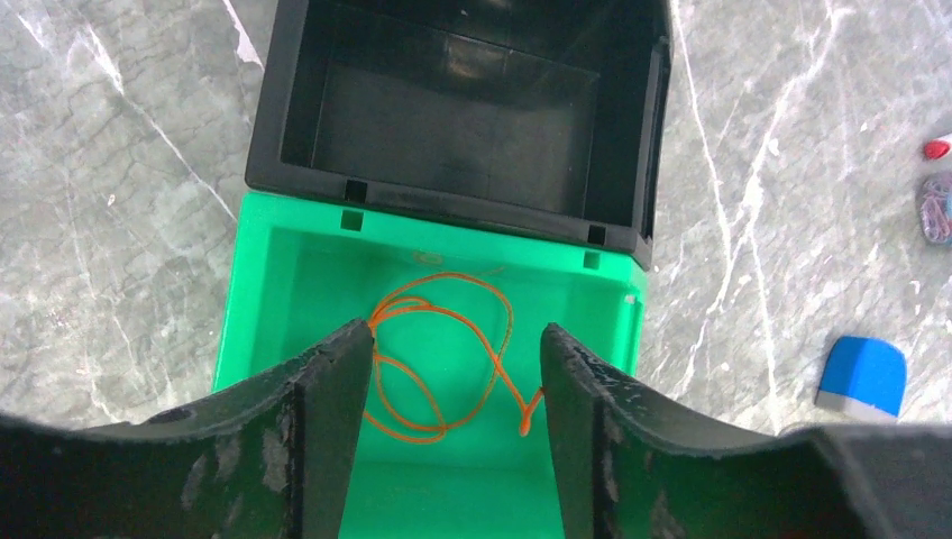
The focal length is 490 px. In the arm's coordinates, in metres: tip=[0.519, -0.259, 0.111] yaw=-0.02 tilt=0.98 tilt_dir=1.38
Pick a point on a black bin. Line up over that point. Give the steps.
Black bin: at (457, 111)
Spot straight below the gripper: (415, 319)
Gap right in the image ≈ 0.019 m
Gap up in the image ≈ 0.107 m
Image right, in the arm's axes = (cos(yaw), sin(yaw)) = (cos(-0.02), sin(-0.02)) = (1.000, -0.020)
Image up, in the arm's axes = (-sin(yaw), cos(yaw)) = (0.020, 1.000)
Move = gap right × image right + gap up × image up = 0.019 × (1.000, -0.020) + 0.107 × (0.020, 1.000) = (0.021, 0.107) m
Goal = tip + move = (0.519, -0.259) + (0.021, 0.107) = (0.540, -0.152) m
Length of the move = √(0.021² + 0.107²) = 0.109 m
Already lined up (within 0.02 m)? 0.109 ≥ 0.02, so no
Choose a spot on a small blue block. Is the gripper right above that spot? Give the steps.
Small blue block: at (863, 373)
Spot straight below the gripper: (415, 319)
Gap right in the image ≈ 0.269 m
Gap up in the image ≈ -0.032 m
Image right, in the arm's axes = (cos(yaw), sin(yaw)) = (cos(-0.02), sin(-0.02)) = (1.000, -0.020)
Image up, in the arm's axes = (-sin(yaw), cos(yaw)) = (0.020, 1.000)
Move = gap right × image right + gap up × image up = 0.269 × (1.000, -0.020) + (-0.032) × (0.020, 1.000) = (0.268, -0.037) m
Goal = tip + move = (0.519, -0.259) + (0.268, -0.037) = (0.787, -0.296) m
Length of the move = √(0.268² + (-0.037)²) = 0.271 m
Lined up (within 0.02 m)? 0.271 ≥ 0.02, so no
